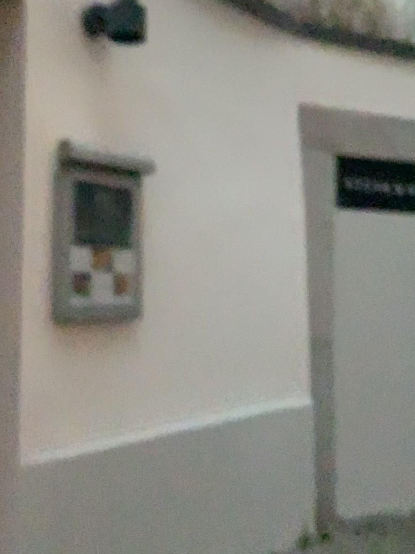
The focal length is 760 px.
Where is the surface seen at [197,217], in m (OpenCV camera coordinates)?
(-0.04, -0.24, 3.10)

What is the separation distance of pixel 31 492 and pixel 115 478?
1.08ft

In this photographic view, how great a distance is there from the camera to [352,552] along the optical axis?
352 cm

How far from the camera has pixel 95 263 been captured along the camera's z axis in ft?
8.36

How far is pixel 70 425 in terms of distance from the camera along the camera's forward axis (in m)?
2.55

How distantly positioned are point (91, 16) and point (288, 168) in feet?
4.89

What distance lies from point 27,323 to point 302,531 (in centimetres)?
187

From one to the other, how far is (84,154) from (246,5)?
1426 millimetres

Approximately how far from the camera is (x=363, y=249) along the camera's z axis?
13.1 feet

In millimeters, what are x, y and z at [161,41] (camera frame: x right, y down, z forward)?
(-180, -930, 2962)

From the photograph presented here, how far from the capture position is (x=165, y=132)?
2955 mm

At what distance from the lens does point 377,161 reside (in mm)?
4091

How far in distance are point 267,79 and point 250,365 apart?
1.36m

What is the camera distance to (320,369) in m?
3.81

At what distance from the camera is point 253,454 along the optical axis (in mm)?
3316

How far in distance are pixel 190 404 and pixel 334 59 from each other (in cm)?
198

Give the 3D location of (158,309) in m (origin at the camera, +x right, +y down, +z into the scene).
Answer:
(-0.18, 0.12, 2.87)

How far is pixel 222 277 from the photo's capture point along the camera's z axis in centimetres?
321
